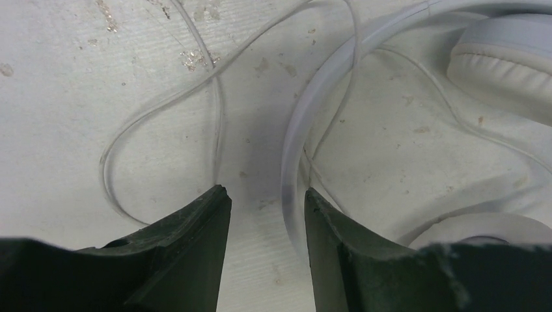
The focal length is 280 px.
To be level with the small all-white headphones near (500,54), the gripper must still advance 0.030 m.
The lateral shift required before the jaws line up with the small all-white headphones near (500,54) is 0.102 m right.
